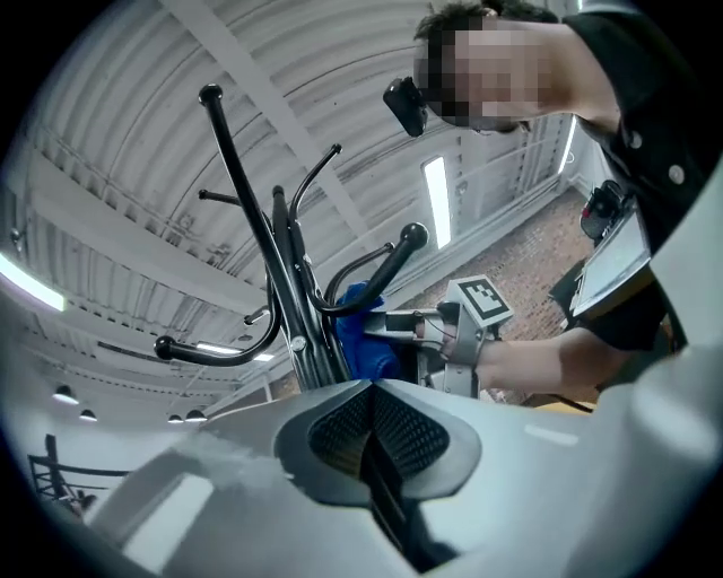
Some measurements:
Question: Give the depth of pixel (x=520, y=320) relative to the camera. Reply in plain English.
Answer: Pixel (x=520, y=320) sits 215.5 centimeters from the camera.

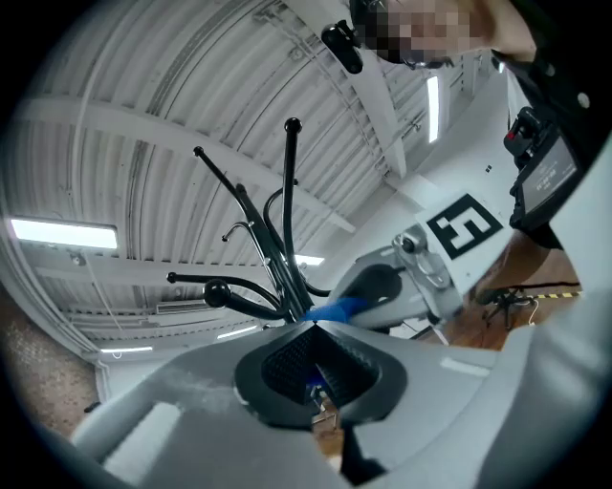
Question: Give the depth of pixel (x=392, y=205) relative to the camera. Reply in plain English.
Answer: Pixel (x=392, y=205) sits 294.2 centimeters from the camera.

